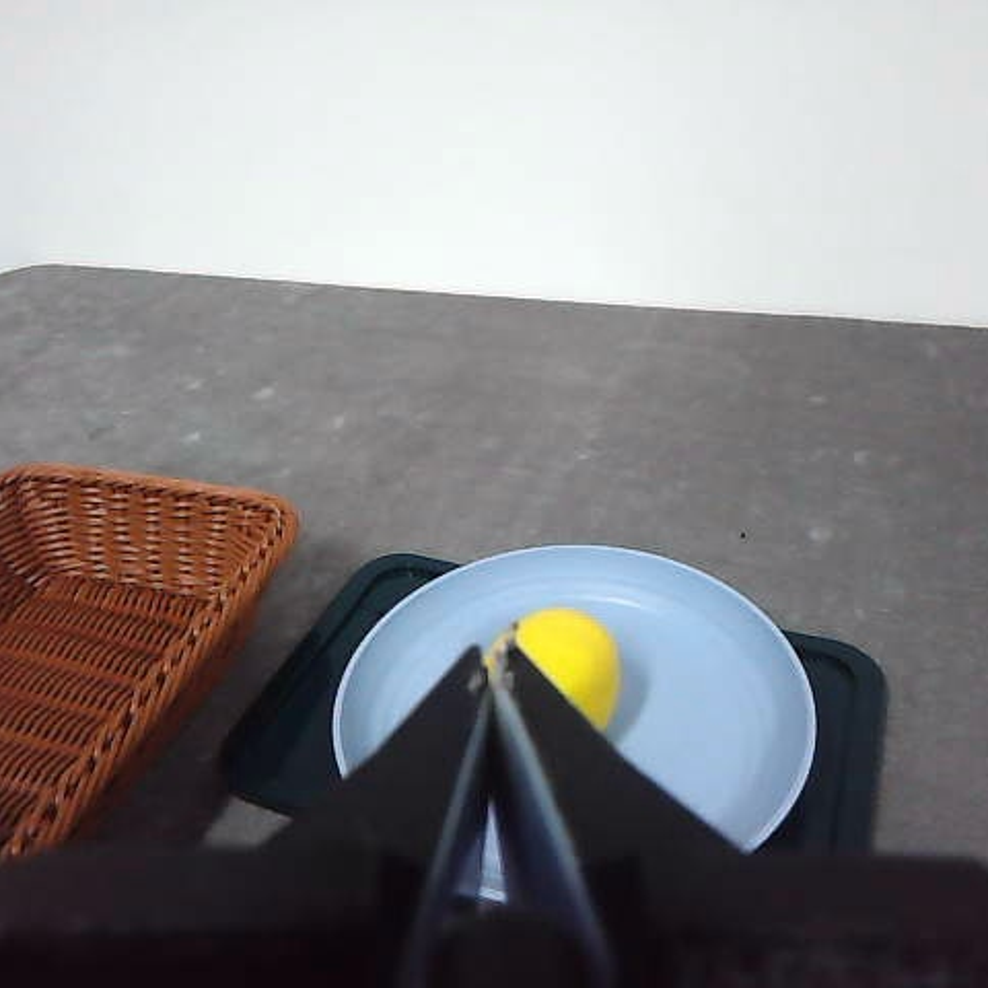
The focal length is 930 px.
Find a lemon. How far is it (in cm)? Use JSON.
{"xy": [575, 657], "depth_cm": 37.0}
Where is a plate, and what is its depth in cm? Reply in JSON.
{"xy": [702, 711], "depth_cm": 40.1}
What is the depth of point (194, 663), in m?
0.384
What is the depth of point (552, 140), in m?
0.722
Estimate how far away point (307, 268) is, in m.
0.868
